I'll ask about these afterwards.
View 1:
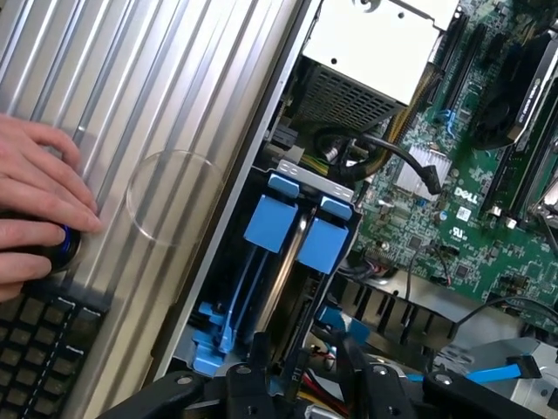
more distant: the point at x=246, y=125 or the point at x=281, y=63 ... point at x=246, y=125
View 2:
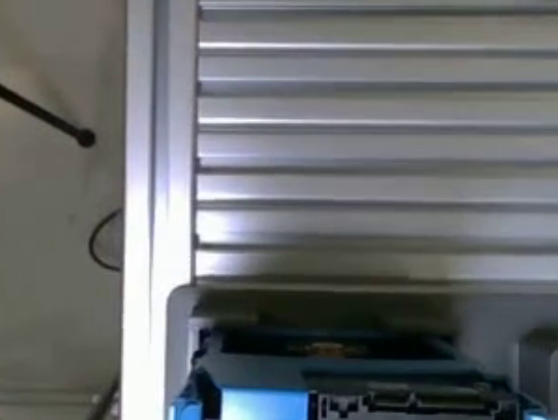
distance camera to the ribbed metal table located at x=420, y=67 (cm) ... 39
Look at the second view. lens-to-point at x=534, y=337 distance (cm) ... 38
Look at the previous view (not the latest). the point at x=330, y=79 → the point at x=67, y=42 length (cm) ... 28
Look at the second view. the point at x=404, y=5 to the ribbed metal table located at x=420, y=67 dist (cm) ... 3
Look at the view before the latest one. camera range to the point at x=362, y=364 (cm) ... 10
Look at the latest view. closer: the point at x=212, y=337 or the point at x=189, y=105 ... point at x=212, y=337
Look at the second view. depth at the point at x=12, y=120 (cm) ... 121
